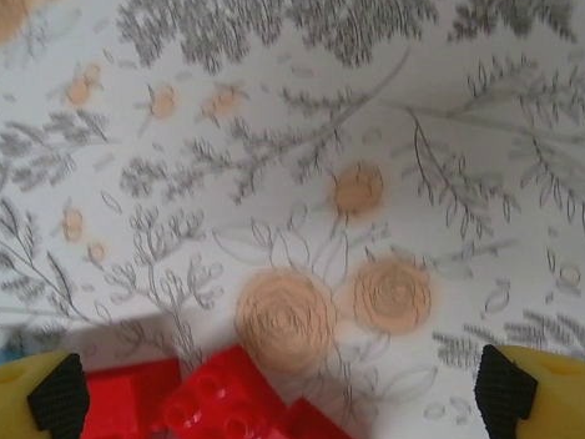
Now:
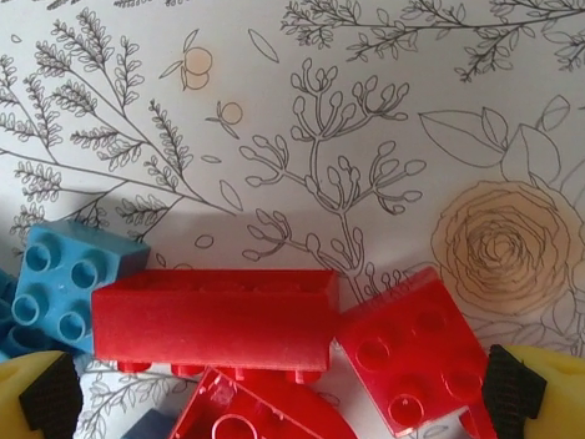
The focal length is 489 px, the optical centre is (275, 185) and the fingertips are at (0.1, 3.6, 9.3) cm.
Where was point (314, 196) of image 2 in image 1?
[155, 303]
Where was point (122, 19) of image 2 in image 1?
[26, 199]
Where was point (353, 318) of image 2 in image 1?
[172, 392]
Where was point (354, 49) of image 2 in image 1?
[166, 194]
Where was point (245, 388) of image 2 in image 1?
out of view
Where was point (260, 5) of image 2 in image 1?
[106, 175]
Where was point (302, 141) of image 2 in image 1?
[142, 264]
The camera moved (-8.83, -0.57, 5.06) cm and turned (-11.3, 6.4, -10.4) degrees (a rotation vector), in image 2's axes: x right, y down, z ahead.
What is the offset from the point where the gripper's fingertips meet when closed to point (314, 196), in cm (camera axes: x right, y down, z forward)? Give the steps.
In image 1: (155, 303)
Lens distortion: small
Without the rotation = (155, 303) rotated by (11.3, -6.4, 10.4) degrees = (88, 179)
Parallax in x = 88 − 314 = -226 px
Pixels from centre = 88 − 275 = -187 px
Depth = (focal length × move right − pixels from centre × move ahead) ÷ parallax = (489 × (-8.83) − (-187) × 5.06) ÷ (-226) = (-4317.87 − (-946.22)) ÷ (-226) = -3371.65 ÷ (-226) = 14.9 cm
Right of the camera = (x − centre x) × depth ÷ focal length = (314 − 275) × 14.9 ÷ 489 = 1.2 cm
Down from the camera = (y − centre y) × depth ÷ focal length = (196 − 185) × 14.9 ÷ 489 = 0.3 cm
From the fingertips = (right, down, depth) − fingertips = (1.2, 0.3, 14.9) − (0.1, 3.6, 9.3) = (1.1, -3.3, 5.6) cm
Would the fingertips close on that exact spot? no
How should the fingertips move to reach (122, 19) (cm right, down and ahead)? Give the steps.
In image 1: (26, 199)
Lens distortion: small
Without the rotation = (26, 199) rotated by (11.3, -6.4, 10.4) degrees = (-43, 45)
Parallax in x = -43 − 122 = -165 px
Pixels from centre = -43 − 275 = -318 px
Depth = (focal length × move right − pixels from centre × move ahead) ÷ parallax = (489 × (-8.83) − (-318) × 5.06) ÷ (-165) = (-4317.87 − (-1609.08)) ÷ (-165) = -2708.79 ÷ (-165) = 16.4 cm
Right of the camera = (x − centre x) × depth ÷ focal length = (122 − 275) × 16.4 ÷ 489 = -5.1 cm
Down from the camera = (y − centre y) × depth ÷ focal length = (19 − 185) × 16.4 ÷ 489 = -5.6 cm
From the fingertips = (right, down, depth) − fingertips = (-5.1, -5.6, 16.4) − (0.1, 3.6, 9.3) = (-5.2, -9.2, 7.1) cm
Would the fingertips close on that exact spot? no
